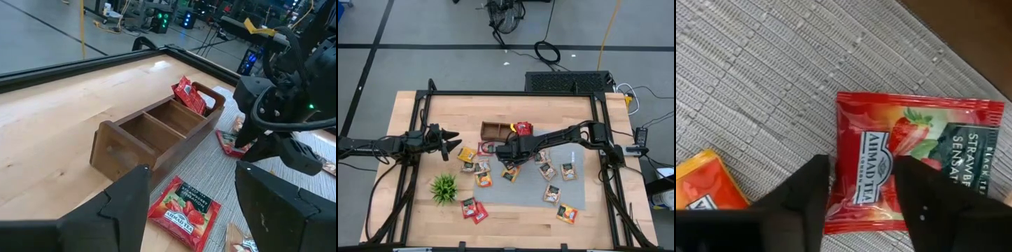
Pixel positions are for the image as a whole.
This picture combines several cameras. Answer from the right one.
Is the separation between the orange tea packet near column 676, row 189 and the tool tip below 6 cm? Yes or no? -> no
